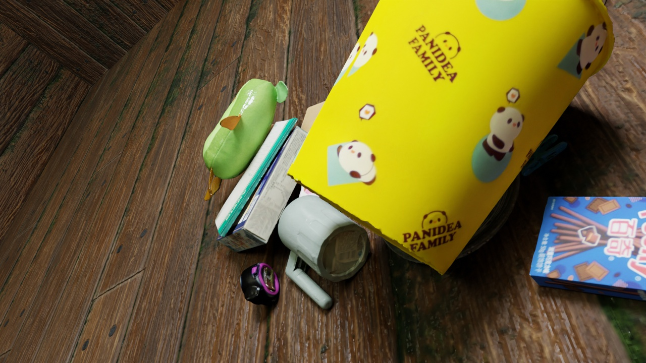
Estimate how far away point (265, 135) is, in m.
0.899
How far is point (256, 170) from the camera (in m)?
0.749
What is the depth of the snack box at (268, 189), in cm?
74.5
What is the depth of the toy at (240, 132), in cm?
83.7
